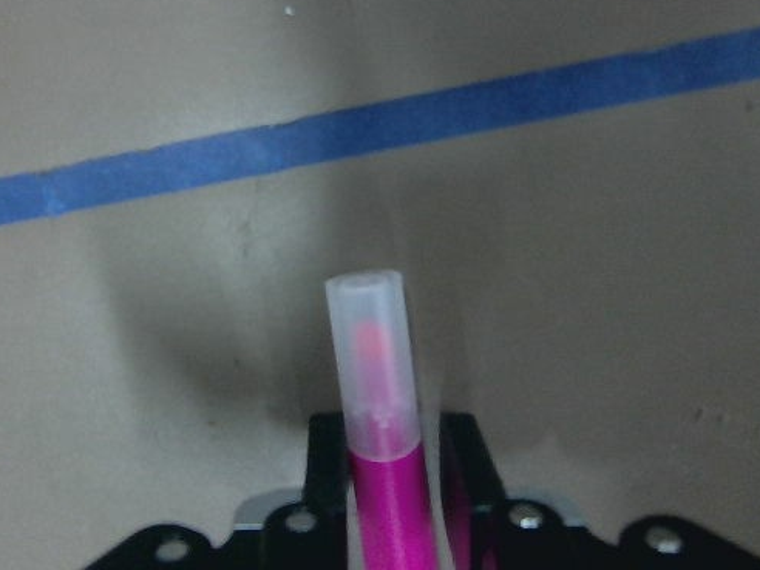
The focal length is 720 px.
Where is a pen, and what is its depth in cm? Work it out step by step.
Location: (368, 314)
Edge pixels: (346, 427), (418, 418)
Size in the image = √((418 - 346)² + (427 - 418)²) = 73 px
Physical size ≈ 1.5 cm
Distance = focal length · physical size / size in the image = 720 · 1.5 / 73 = 14.8 cm
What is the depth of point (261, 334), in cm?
16.2
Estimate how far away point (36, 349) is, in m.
0.166
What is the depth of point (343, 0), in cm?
14.8
